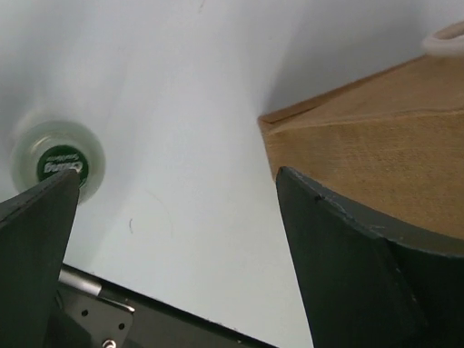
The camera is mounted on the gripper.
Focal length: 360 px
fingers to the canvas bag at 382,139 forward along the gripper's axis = 4in
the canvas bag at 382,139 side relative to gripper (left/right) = right
